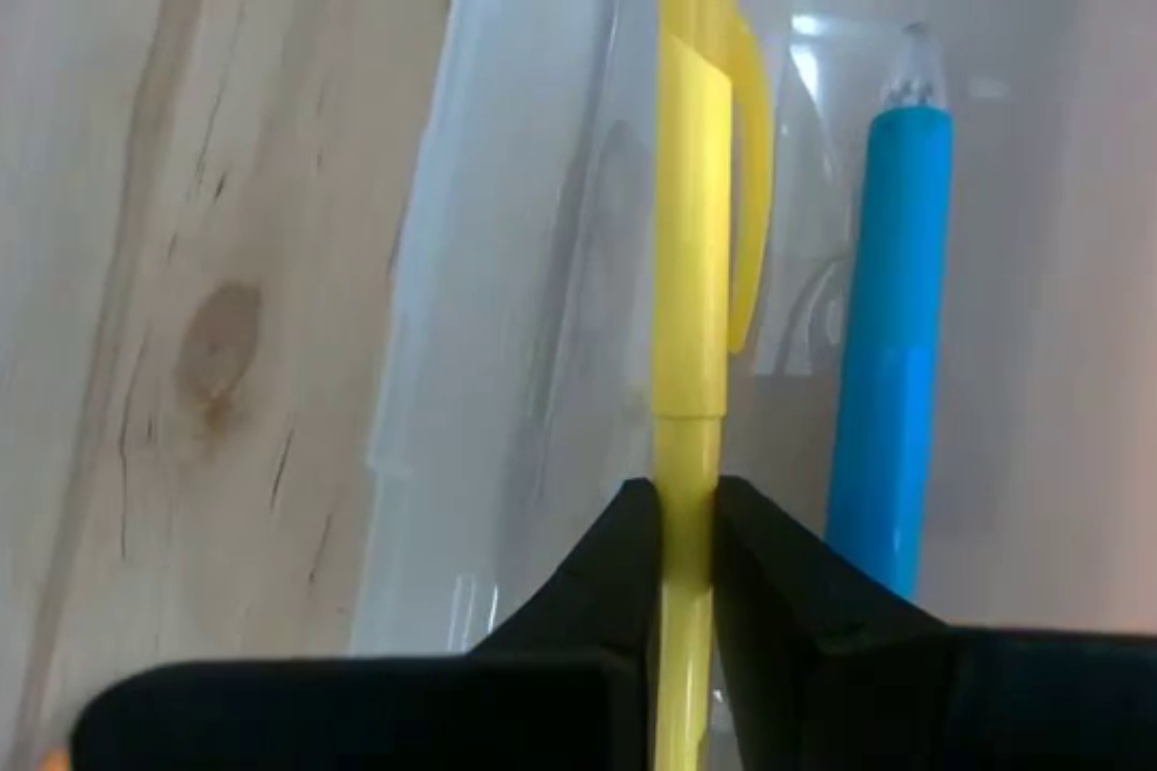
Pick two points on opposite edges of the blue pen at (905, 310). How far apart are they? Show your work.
Actual size ≈ 1.3 cm
Edge pixels: (847, 305), (938, 314)
Size in the image = √((938 - 847)² + (314 - 305)²) = 91 px
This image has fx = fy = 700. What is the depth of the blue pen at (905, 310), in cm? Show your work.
Distance from the camera = focal length × actual size / size in the image = 700 × 1.3 / 91 = 10.0 cm
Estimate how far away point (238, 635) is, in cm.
13.5
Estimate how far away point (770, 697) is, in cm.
6.9
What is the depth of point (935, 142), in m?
0.11
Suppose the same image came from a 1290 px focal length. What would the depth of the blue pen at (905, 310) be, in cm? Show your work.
Distance from the camera = focal length × actual size / size in the image = 1290 × 1.3 / 91 = 18.4 cm
